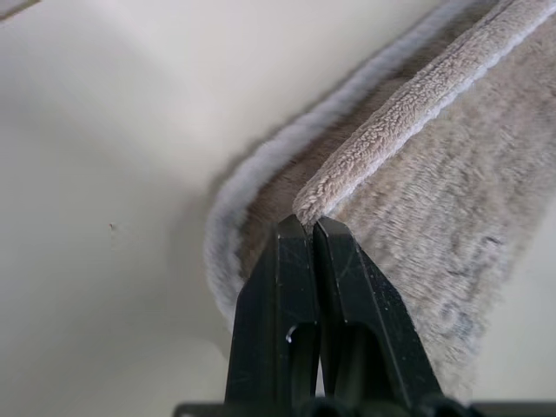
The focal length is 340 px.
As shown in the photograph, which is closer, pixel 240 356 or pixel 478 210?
pixel 240 356

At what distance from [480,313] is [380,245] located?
0.05 metres

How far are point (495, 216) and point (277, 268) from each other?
94 millimetres

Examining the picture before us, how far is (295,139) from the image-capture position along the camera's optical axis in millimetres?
119

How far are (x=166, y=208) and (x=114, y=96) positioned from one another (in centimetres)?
3.9

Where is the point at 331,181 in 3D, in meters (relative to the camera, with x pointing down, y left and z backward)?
(-0.008, -0.015, -0.094)

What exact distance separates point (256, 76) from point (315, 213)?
6.1 centimetres

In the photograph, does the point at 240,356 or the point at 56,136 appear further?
the point at 56,136

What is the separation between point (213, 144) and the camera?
11.4 centimetres

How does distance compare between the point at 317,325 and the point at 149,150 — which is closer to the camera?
the point at 317,325

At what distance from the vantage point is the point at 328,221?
0.09 meters

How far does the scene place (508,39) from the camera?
115 millimetres

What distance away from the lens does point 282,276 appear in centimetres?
6.7

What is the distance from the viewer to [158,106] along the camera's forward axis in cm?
11.1

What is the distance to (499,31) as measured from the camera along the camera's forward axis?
0.375ft

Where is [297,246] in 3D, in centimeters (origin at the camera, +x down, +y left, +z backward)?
(0.8, -0.5, -7.5)

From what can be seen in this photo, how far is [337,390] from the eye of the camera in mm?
67

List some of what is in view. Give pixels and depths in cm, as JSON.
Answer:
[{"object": "hem", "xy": [408, 104], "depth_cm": 10.3}]
